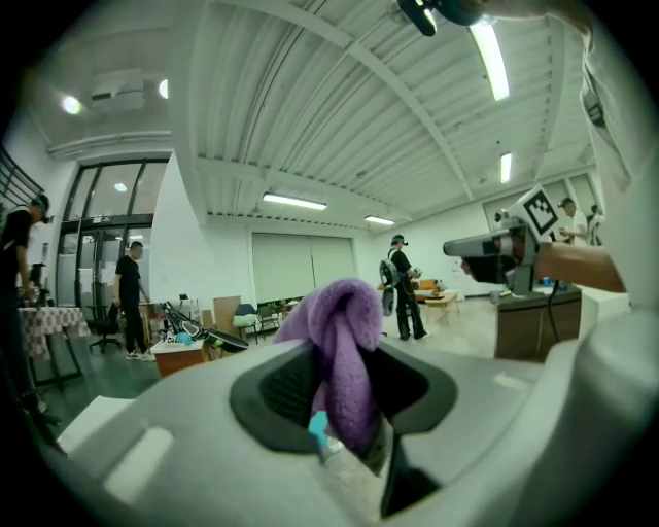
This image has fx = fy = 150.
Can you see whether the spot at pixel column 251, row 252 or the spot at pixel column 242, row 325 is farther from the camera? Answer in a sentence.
The spot at pixel column 251, row 252 is deeper.
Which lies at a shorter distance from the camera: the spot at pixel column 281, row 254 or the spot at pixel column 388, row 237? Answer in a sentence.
The spot at pixel column 281, row 254 is closer to the camera.
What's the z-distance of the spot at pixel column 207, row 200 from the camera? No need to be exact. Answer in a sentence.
It's about 2.5 meters away.
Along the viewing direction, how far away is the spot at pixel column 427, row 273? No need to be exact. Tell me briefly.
4.6 meters, roughly.
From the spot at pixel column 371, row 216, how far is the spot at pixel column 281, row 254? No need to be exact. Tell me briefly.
Approximately 2.6 meters.
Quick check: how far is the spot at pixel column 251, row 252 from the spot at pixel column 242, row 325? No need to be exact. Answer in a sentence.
It's about 1.8 meters.
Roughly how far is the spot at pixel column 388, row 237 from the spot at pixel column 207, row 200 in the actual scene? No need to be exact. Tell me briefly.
~5.5 meters
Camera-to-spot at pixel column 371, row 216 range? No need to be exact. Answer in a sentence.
It's 3.9 meters away.
